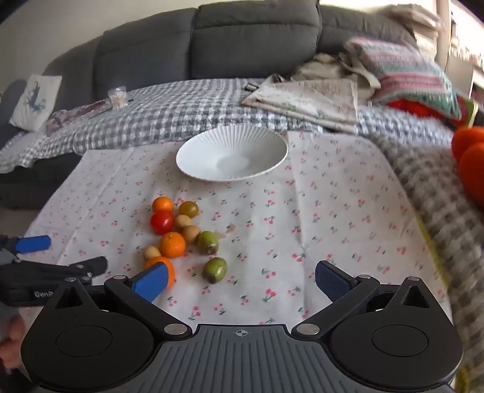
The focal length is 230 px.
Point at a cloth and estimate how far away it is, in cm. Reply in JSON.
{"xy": [326, 102], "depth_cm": 55.6}
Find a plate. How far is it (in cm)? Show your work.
Pixel: (234, 152)
Edges: (177, 165), (285, 141)
Span in pixels = sqrt((285 - 177)^2 + (165 - 141)^2) = 111 px
Actual span ≈ 22.3 cm
Depth = focal length * actual span / span in pixels = 230 * 22.3 / 111 = 46.2 cm
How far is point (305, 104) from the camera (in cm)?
54.3
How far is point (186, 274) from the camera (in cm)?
28.7
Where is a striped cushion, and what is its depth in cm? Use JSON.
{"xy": [409, 75], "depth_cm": 44.5}
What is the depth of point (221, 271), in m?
0.27
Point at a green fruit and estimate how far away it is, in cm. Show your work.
Pixel: (214, 272)
Edges: (207, 262), (223, 278)
Span in pixels = sqrt((223 - 207)^2 + (278 - 262)^2) = 23 px
Actual span ≈ 2.8 cm
Depth = focal length * actual span / span in pixels = 230 * 2.8 / 23 = 28.0 cm
